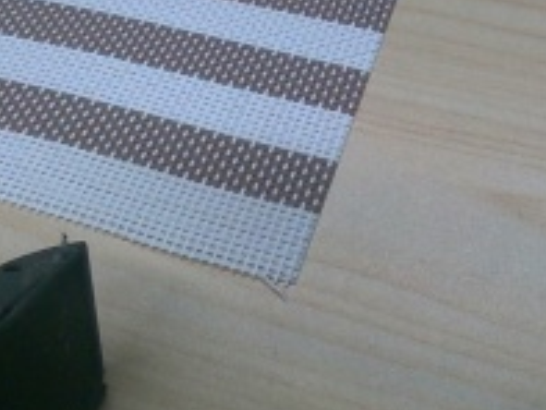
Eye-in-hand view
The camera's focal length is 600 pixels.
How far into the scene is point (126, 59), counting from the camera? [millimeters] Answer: Its depth is about 131 mm.
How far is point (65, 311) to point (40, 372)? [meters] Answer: The distance is about 0.008 m.
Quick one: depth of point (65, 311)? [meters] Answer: It's about 0.076 m away.
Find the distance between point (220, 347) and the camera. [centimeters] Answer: Around 10.0 cm.
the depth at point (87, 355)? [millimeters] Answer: Approximately 81 mm.
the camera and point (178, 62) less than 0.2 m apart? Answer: yes
